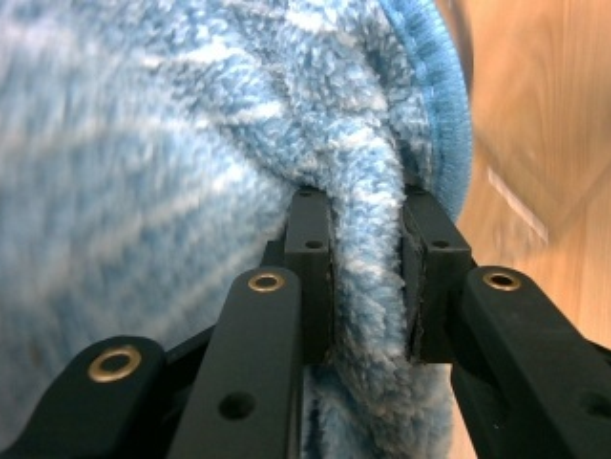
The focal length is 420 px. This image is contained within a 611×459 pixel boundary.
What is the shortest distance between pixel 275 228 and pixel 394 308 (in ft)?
0.112

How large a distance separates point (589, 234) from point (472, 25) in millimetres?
173

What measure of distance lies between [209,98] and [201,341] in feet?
0.191

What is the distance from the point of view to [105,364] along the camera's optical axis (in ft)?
0.207

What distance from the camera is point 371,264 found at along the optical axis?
9.0 cm

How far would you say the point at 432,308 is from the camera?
3.19 inches

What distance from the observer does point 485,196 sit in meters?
0.197

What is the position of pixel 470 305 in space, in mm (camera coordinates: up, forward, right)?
(-13, 70, 29)

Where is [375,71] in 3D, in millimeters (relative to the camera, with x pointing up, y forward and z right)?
(37, 98, 17)

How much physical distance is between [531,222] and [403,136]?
0.121 m

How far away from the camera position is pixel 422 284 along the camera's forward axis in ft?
0.264

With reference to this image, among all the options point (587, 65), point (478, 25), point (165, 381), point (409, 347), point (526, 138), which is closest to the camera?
point (165, 381)

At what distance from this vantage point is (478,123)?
225 mm

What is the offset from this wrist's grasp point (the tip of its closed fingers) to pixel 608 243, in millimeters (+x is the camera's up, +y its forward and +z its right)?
(-4, 68, 120)

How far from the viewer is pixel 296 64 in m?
0.098

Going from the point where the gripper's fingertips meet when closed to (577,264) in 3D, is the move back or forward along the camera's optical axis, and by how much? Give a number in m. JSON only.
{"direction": "forward", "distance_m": 0.063}

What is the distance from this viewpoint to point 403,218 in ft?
0.311

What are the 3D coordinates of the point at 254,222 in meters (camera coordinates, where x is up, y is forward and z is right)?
(0.002, 0.100, -0.012)

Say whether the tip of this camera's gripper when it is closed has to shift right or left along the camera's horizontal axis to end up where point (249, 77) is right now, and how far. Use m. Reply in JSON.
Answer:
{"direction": "left", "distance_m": 0.030}

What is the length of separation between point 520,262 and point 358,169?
11.7 cm

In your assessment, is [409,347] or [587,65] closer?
[409,347]

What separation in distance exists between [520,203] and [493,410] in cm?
15.6

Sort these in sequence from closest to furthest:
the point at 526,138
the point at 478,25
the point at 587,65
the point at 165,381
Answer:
the point at 165,381
the point at 526,138
the point at 587,65
the point at 478,25

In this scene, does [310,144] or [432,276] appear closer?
[432,276]

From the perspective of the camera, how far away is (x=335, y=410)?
8.7cm

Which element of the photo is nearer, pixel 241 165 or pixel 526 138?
pixel 241 165

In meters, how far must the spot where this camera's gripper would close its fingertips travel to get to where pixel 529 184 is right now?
0.132
